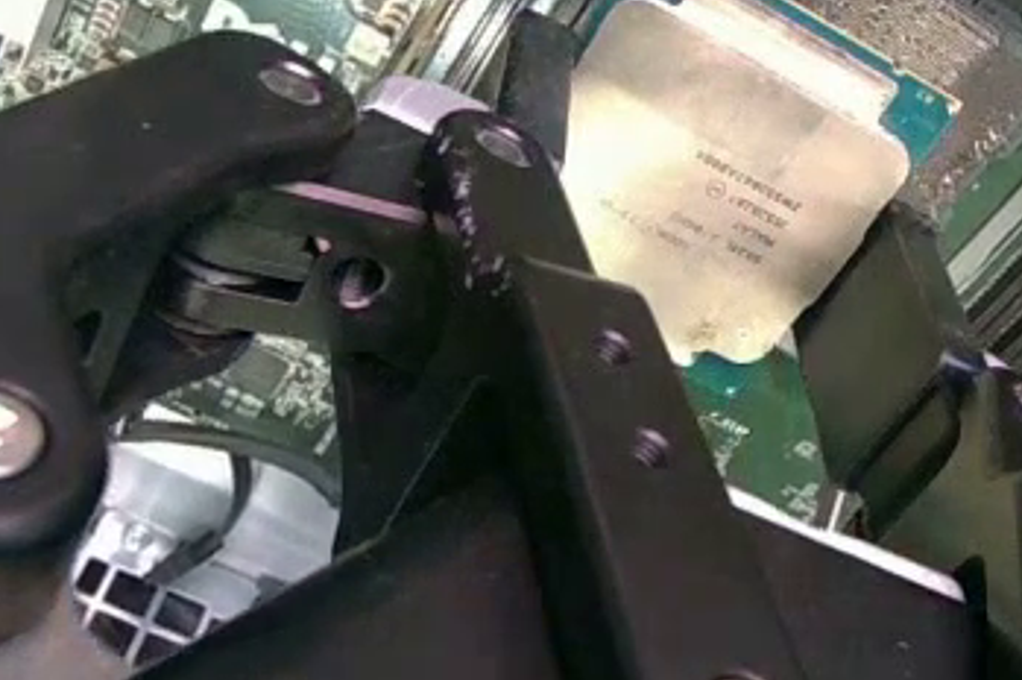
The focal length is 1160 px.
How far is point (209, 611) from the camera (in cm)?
30.4
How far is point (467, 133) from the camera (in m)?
0.111
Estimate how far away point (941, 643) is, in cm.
8.6
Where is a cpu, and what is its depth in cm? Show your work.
Location: (727, 191)
Edge pixels: (576, 80), (850, 250)
Apparent size = sqrt((850 - 576)^2 + (250 - 80)^2) = 322 px
True size ≈ 4.1 cm
Depth = focal length * true size / apparent size = 1160 * 4.1 / 322 = 14.8 cm
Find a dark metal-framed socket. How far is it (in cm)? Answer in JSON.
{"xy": [961, 19], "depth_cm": 20.8}
